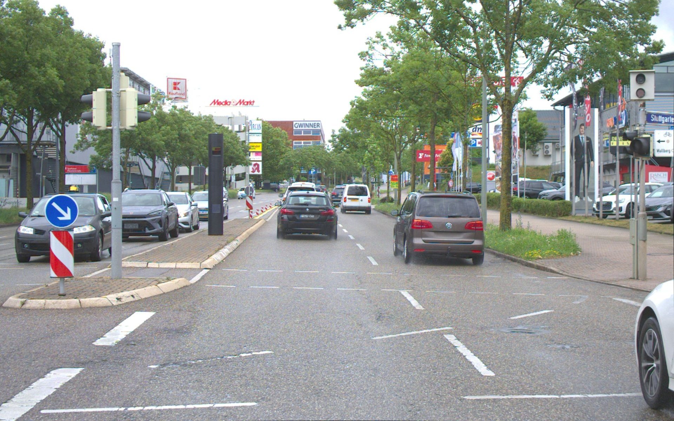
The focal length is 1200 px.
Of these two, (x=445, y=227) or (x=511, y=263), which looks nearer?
(x=445, y=227)

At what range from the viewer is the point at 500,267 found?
2575 cm

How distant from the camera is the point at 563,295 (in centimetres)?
1920

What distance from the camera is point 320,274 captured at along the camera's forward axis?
72.9 ft

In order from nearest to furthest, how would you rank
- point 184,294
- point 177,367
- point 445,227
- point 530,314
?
point 177,367 < point 530,314 < point 184,294 < point 445,227

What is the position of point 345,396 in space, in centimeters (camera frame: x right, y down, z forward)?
(8, 141, 895)

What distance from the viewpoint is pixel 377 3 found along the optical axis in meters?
35.2

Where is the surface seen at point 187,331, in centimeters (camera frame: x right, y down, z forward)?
(-161, 137, 1321)

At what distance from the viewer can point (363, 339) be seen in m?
12.6

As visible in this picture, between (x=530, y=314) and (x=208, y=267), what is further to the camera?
(x=208, y=267)

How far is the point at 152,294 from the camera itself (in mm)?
16552

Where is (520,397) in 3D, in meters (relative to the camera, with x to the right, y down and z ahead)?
(1.39, 1.42, 9.01)

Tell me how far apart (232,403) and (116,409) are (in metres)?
0.83

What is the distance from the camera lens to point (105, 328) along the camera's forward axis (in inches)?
524

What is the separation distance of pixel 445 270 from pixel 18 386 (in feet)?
51.5

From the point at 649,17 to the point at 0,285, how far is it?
19954 millimetres

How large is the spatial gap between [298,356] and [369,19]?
25019 millimetres

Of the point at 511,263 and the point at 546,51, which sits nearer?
the point at 511,263

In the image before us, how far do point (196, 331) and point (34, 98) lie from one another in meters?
49.7

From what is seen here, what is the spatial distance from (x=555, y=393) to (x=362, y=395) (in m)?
1.49

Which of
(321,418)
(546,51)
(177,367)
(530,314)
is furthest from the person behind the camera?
(546,51)

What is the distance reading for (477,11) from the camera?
38.0 meters

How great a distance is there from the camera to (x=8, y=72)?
169 feet
